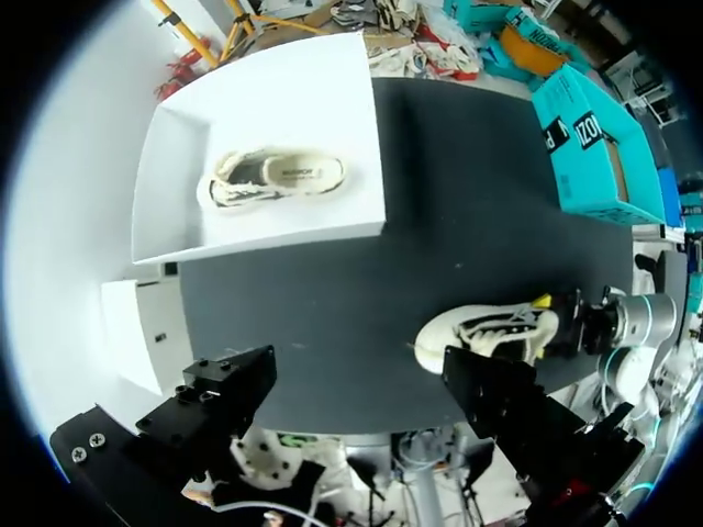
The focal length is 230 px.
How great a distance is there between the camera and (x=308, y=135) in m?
0.342

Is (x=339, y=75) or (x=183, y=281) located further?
(x=183, y=281)

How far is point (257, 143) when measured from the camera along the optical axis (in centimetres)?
34.8

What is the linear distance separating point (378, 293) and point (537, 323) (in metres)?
0.257

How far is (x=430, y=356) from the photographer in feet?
1.022

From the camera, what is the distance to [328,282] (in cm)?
35.6

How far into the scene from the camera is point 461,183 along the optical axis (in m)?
0.335

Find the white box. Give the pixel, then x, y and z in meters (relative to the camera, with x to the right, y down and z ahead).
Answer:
[275, 226], at (-0.133, -0.069, 0.355)

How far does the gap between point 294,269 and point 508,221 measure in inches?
14.45

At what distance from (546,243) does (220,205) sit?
57.8cm

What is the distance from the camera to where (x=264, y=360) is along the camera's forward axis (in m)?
0.093

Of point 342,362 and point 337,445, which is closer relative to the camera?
point 342,362

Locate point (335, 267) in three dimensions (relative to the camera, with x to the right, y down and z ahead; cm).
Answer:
(-3.4, -0.3, 35.4)

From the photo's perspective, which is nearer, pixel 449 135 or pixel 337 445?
pixel 449 135

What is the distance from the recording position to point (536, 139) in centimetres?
31.5

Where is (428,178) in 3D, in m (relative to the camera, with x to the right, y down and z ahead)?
(0.113, -0.145, 0.338)

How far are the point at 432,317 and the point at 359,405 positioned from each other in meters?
0.204

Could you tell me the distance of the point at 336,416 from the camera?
0.372 meters
